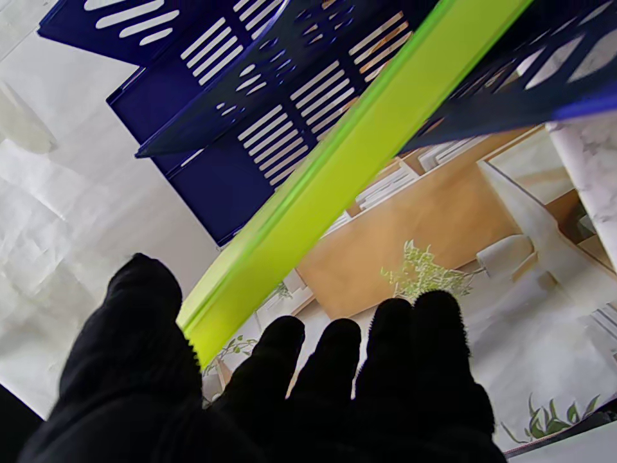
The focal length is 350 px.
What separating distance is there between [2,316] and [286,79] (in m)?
0.74

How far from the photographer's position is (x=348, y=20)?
0.25m

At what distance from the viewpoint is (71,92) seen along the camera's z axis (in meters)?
0.53

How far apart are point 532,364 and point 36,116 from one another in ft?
3.10

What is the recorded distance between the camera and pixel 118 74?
1.739 feet

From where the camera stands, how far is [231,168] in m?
0.32

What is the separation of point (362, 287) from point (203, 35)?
1.591 feet

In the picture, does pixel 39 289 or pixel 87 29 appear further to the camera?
pixel 39 289

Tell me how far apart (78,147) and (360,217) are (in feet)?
1.57

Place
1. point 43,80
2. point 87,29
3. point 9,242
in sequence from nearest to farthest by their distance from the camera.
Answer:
point 87,29, point 43,80, point 9,242

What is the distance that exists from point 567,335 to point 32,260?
0.96 m

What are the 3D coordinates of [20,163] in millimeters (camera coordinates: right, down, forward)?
(-471, -112, 546)

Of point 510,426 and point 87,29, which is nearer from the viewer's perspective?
point 87,29

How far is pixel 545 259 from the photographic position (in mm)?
600

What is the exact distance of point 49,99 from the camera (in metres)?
0.52

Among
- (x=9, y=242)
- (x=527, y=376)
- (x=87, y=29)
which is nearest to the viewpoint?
(x=87, y=29)

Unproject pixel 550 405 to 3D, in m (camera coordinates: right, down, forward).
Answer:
(0.447, 0.322, 0.659)

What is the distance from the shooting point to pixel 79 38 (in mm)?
194

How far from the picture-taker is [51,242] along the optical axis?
1.944ft

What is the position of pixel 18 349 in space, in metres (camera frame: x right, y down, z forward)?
(-0.609, 0.247, 0.685)

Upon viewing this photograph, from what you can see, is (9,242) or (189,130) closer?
(189,130)

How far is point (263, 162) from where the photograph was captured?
0.32 metres

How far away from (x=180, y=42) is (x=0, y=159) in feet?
1.57
